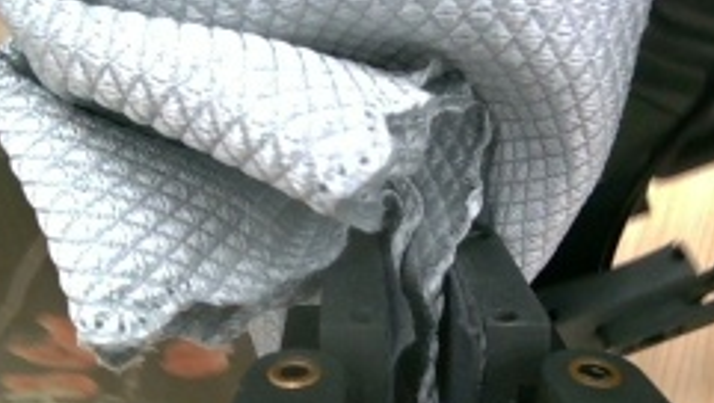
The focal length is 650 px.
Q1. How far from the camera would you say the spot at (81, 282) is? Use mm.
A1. 78 millimetres

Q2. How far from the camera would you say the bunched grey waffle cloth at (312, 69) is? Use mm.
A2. 75 millimetres

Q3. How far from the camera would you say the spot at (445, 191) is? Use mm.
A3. 93 millimetres

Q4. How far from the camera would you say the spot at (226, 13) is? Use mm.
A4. 75 millimetres

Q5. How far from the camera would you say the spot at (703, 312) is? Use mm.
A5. 130 millimetres

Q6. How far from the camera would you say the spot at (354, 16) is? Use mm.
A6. 77 millimetres

